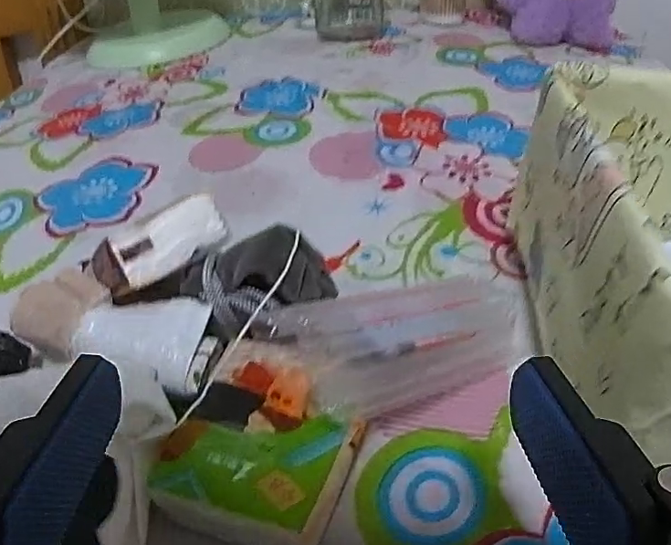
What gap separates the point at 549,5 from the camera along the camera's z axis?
0.509 m

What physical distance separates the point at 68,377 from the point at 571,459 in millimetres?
93

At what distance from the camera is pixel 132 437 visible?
169 mm

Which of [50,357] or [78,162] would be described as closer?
[50,357]

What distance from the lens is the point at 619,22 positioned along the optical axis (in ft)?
2.113

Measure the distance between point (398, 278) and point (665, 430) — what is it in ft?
0.544

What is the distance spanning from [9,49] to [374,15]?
56.0 centimetres

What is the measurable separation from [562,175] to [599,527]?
138mm

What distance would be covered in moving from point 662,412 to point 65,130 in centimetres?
46.8

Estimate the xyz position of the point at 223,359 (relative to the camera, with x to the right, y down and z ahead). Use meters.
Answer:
(-0.041, 0.033, 0.205)

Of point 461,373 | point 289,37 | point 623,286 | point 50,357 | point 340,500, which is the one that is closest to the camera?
point 623,286

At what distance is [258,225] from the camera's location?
31.0 centimetres

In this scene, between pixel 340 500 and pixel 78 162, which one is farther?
pixel 78 162

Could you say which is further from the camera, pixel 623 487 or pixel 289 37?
pixel 289 37

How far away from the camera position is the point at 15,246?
30.4cm

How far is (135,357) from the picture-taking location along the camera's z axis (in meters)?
0.197

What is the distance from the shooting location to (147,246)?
21.0cm

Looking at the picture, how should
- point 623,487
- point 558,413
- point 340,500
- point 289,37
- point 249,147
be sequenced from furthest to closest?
point 289,37 > point 249,147 > point 340,500 > point 558,413 > point 623,487

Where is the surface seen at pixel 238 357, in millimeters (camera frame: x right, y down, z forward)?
(-35, 32, 204)

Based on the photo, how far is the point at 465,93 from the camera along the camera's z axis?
0.440m

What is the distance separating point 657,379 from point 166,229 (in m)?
0.179

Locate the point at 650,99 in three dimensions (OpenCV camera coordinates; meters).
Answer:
(0.140, -0.072, 0.211)

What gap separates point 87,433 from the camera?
0.095 metres
